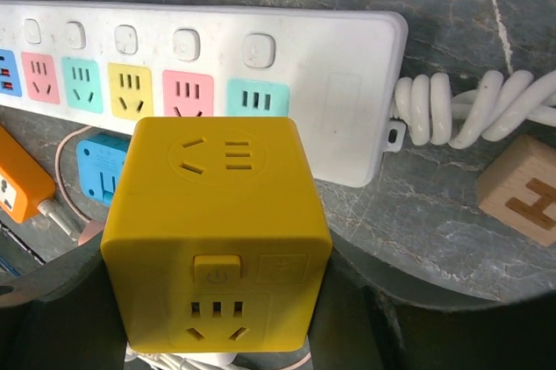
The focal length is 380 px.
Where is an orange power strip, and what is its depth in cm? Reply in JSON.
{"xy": [11, 175], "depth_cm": 33.8}
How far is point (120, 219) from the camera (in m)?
0.097
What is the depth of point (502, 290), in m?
0.197
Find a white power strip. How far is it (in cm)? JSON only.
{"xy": [102, 65], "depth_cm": 23.3}
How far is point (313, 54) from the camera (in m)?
0.169
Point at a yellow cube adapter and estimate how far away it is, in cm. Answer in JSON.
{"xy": [217, 245], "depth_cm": 9.3}
